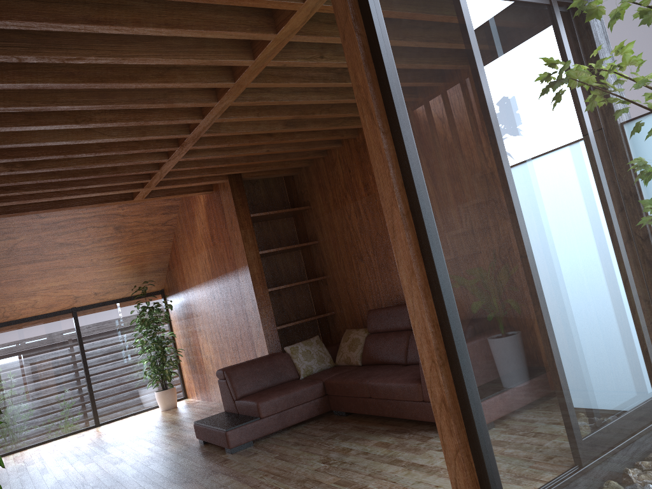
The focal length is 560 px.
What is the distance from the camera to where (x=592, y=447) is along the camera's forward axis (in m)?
1.76

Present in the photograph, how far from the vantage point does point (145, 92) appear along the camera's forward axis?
3.23m

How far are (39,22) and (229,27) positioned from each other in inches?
31.6

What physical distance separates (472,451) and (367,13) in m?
1.77

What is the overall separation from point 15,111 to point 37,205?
7.65 ft

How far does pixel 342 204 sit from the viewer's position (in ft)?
17.9

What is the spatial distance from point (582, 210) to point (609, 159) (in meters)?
0.17

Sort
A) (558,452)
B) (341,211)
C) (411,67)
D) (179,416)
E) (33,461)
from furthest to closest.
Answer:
(179,416) → (33,461) → (341,211) → (411,67) → (558,452)

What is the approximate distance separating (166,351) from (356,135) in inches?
169

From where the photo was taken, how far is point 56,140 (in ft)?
11.4

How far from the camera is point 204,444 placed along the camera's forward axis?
475cm

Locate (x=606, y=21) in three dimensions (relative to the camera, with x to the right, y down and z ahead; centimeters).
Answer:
(73, -61, 151)

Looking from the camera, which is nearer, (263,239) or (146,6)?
(146,6)

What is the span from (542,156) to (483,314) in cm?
62

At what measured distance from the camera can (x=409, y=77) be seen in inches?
85.2

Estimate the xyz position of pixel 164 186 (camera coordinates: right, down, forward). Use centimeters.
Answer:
(-158, -56, 521)

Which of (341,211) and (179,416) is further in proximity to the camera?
(179,416)

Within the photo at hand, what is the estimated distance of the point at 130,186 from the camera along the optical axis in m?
5.03

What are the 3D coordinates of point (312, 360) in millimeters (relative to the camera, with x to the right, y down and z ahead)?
(-209, 1021, 5133)

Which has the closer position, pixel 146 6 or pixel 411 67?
pixel 411 67

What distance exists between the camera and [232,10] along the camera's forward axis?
2651mm

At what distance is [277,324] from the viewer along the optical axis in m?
5.96

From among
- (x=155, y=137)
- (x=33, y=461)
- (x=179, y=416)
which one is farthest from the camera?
(x=179, y=416)
